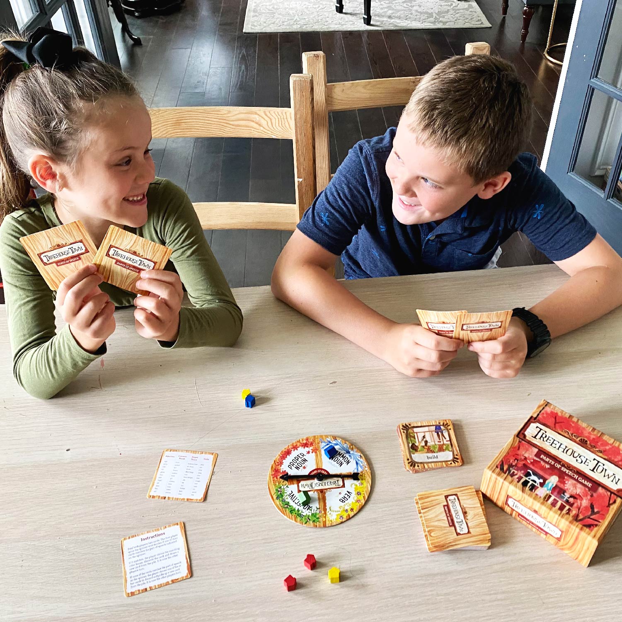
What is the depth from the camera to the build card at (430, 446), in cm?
82.9
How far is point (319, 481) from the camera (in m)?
0.791
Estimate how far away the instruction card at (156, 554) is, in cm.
70.8
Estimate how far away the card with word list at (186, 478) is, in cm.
79.9
